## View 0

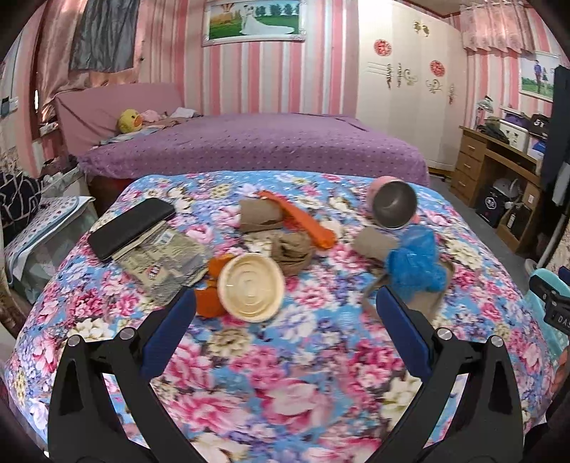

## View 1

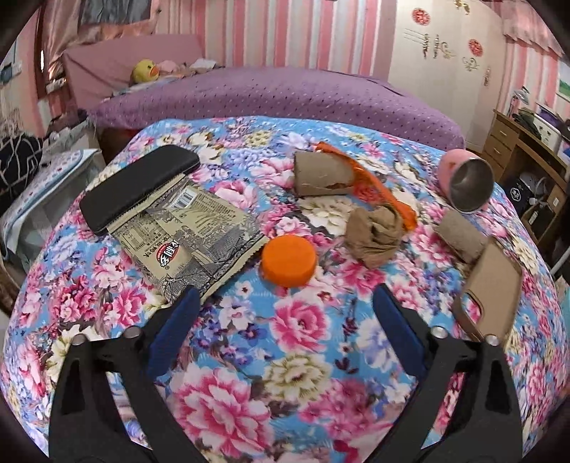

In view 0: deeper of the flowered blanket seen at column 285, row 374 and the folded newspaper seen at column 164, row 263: the folded newspaper
